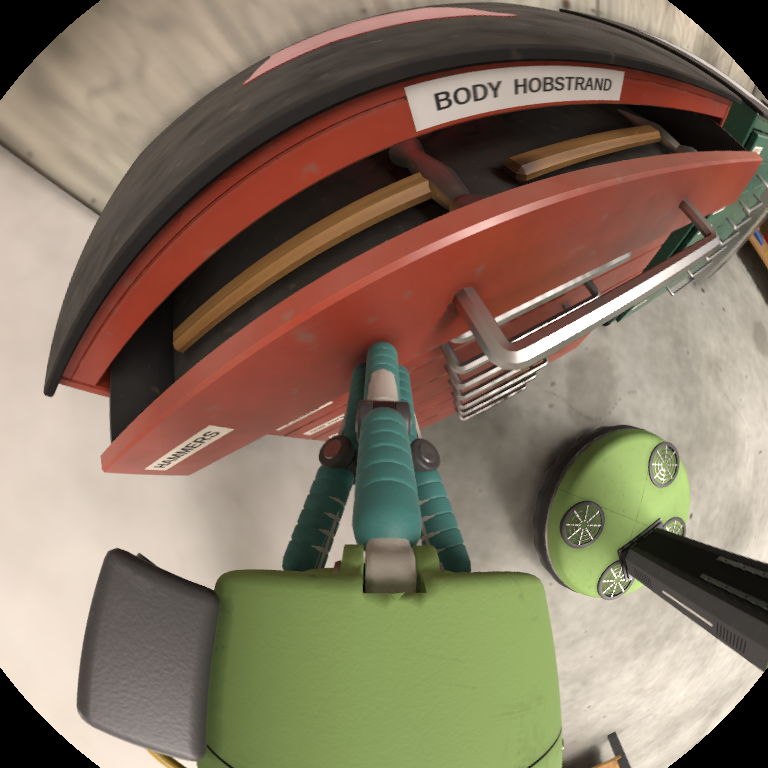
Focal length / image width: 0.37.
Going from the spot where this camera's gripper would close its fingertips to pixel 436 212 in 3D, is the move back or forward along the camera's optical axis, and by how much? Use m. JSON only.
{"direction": "forward", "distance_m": 0.054}

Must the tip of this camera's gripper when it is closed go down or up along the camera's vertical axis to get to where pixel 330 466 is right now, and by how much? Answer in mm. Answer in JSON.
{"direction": "down", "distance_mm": 30}

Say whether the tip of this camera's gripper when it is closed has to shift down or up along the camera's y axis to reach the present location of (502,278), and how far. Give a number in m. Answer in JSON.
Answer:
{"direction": "up", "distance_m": 0.047}

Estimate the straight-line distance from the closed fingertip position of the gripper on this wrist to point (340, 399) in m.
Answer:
0.214

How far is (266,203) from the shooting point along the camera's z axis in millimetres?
107

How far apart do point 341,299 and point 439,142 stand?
24.5 cm

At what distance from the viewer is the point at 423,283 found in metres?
0.103

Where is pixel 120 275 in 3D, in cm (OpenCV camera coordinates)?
(-12.2, -5.0, 8.6)

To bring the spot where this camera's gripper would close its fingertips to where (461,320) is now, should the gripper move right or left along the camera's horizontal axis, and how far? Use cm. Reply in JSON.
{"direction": "right", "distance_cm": 4.2}

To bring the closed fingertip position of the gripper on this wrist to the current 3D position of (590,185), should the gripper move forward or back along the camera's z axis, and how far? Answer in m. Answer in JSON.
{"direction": "back", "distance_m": 0.056}

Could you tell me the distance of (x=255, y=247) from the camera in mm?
232

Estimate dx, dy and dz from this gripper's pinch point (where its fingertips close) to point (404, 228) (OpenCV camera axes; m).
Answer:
(0.016, -0.112, 0.058)

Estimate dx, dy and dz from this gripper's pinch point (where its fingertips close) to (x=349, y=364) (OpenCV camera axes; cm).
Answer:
(-1.6, -0.8, 1.0)

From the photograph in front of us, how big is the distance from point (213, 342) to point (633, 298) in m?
0.291

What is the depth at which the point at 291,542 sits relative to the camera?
79 millimetres

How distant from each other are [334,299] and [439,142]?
246mm

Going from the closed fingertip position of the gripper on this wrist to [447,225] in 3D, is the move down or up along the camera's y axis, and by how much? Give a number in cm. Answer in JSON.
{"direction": "up", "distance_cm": 5.3}

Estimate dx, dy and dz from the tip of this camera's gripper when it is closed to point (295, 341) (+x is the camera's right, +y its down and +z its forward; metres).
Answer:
(-0.032, -0.014, -0.027)

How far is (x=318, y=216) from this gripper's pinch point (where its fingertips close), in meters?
0.177

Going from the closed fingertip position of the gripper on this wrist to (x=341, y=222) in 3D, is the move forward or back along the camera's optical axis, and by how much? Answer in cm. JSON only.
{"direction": "forward", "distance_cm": 4.5}
